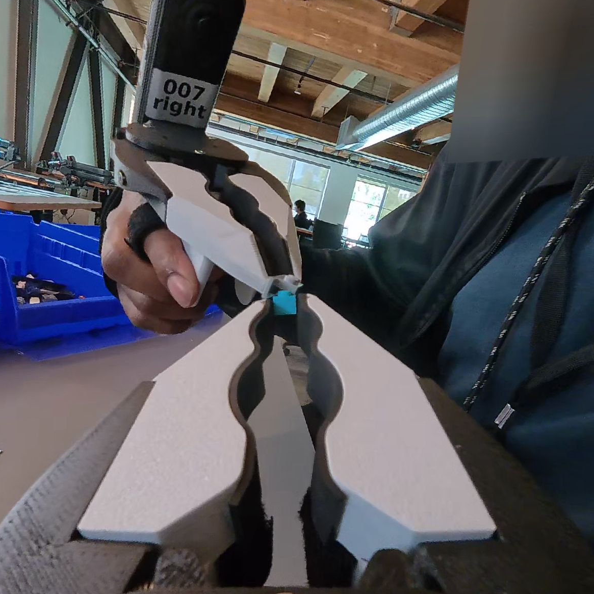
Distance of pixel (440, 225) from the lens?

39.3 cm.

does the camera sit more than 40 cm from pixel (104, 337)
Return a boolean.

true

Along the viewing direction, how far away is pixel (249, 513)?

The depth is 28.0 cm.

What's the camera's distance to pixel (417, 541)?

Maybe 6.0 cm.

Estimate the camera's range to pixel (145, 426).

It's 7.9 cm away.

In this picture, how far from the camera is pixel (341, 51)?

Its depth is about 492.9 cm.

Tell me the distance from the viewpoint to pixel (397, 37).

Depth: 495.5 cm.

